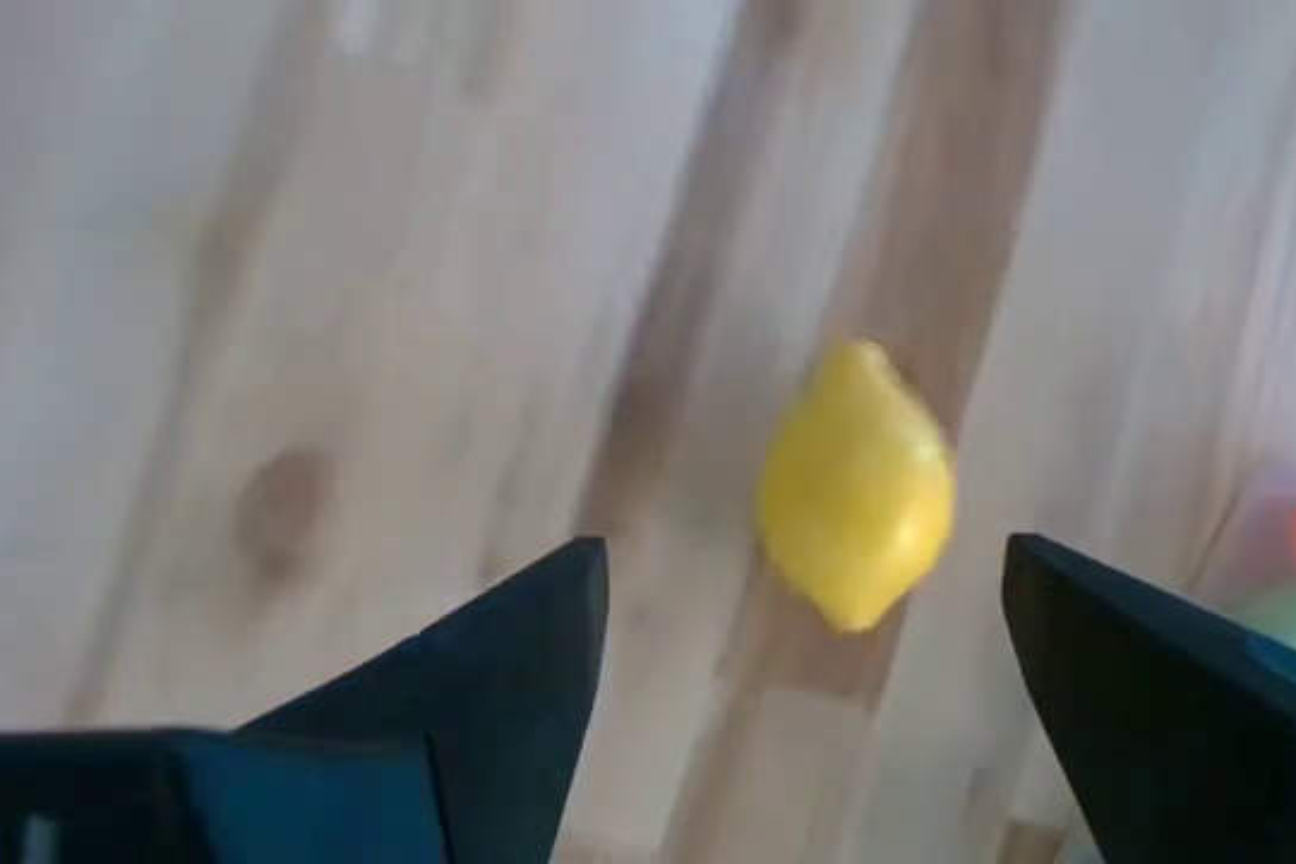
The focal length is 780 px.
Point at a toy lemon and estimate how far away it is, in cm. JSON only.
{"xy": [855, 488], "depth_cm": 16.7}
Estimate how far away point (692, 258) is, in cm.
19.7
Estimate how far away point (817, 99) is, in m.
0.203
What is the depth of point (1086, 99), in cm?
21.5
